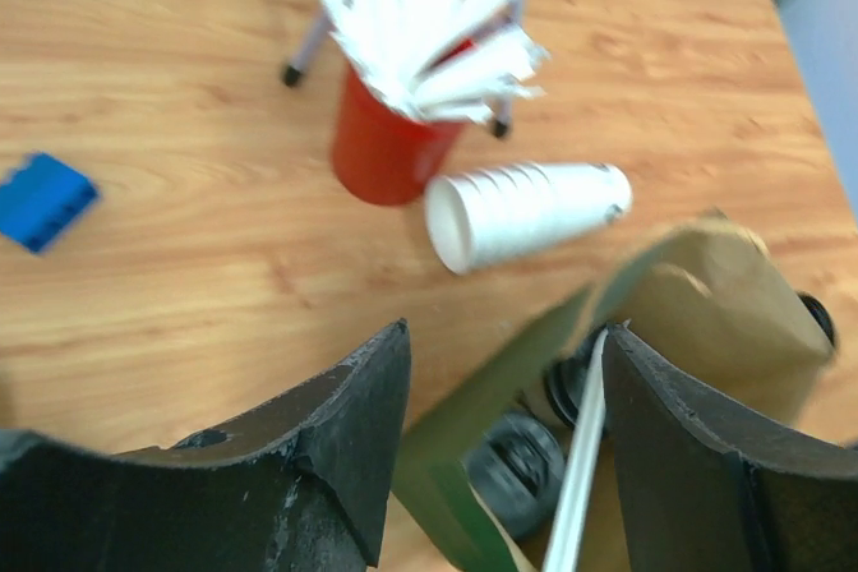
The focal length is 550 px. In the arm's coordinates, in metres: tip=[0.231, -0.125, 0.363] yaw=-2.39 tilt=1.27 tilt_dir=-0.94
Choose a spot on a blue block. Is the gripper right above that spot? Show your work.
Blue block: pixel (37, 202)
Spot straight below the gripper: (349, 427)
Offset right in the image ≈ -0.241 m
Offset up in the image ≈ 0.145 m
Image right, in the arm's axes = (cos(yaw), sin(yaw)) = (cos(-2.39), sin(-2.39)) = (-0.731, -0.683)
Image up, in the arm's axes = (-sin(yaw), cos(yaw)) = (0.683, -0.731)
Move = offset right × image right + offset up × image up = -0.241 × (-0.731, -0.683) + 0.145 × (0.683, -0.731) = (0.275, 0.059) m
Target = tip + move = (0.231, -0.125) + (0.275, 0.059) = (0.506, -0.066) m
Distance to move = √(0.275² + 0.059²) = 0.281 m
Lined up (within 0.02 m)? 0.281 ≥ 0.02, so no
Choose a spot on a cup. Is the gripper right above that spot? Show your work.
Cup: pixel (507, 211)
Spot straight below the gripper: (349, 427)
Offset right in the image ≈ 0.106 m
Offset up in the image ≈ 0.180 m
Image right, in the arm's axes = (cos(yaw), sin(yaw)) = (cos(-2.39), sin(-2.39)) = (-0.731, -0.683)
Image up, in the arm's axes = (-sin(yaw), cos(yaw)) = (0.683, -0.731)
Move = offset right × image right + offset up × image up = 0.106 × (-0.731, -0.683) + 0.180 × (0.683, -0.731) = (0.045, -0.204) m
Target = tip + move = (0.231, -0.125) + (0.045, -0.204) = (0.276, -0.329) m
Distance to move = √(0.045² + (-0.204)²) = 0.209 m
Lined up (within 0.02 m)? 0.209 ≥ 0.02, so no
